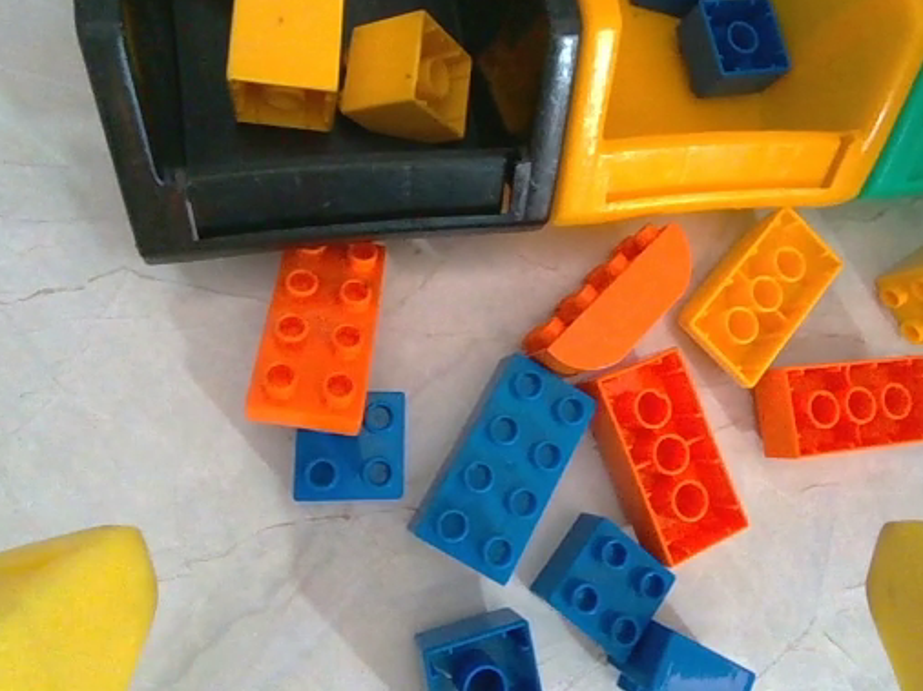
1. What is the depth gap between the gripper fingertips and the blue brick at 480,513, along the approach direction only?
Roughly 3.8 inches
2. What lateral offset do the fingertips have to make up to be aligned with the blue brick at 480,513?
0.3 inches to the left
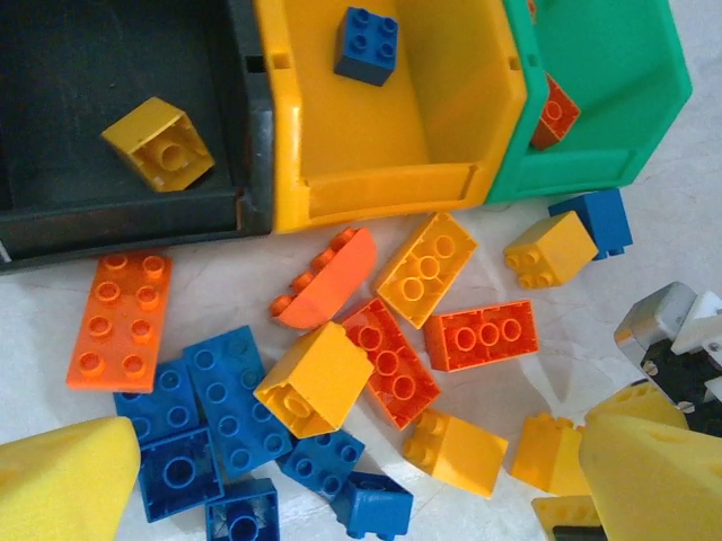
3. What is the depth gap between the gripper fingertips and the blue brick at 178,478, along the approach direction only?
Roughly 2.6 inches
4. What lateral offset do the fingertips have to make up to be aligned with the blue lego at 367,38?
0.3 inches to the right
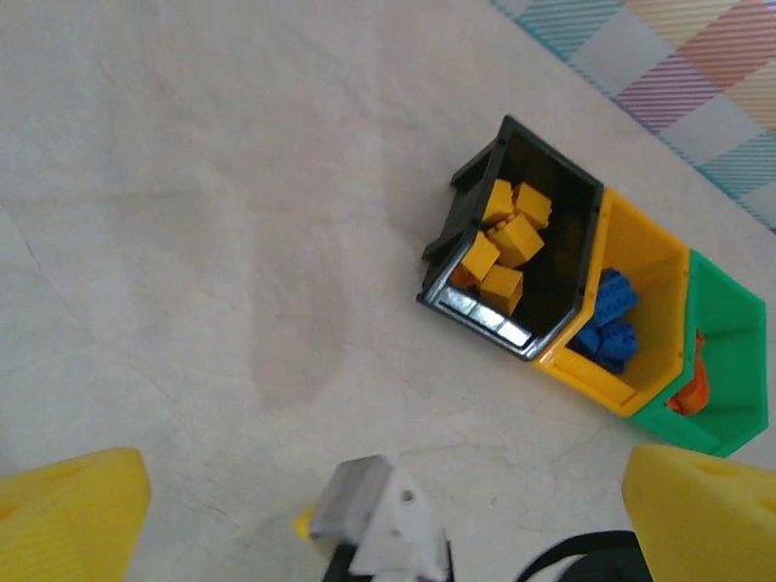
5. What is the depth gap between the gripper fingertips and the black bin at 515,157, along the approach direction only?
Roughly 15.2 inches
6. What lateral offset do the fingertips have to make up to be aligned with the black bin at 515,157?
5.0 inches to the right
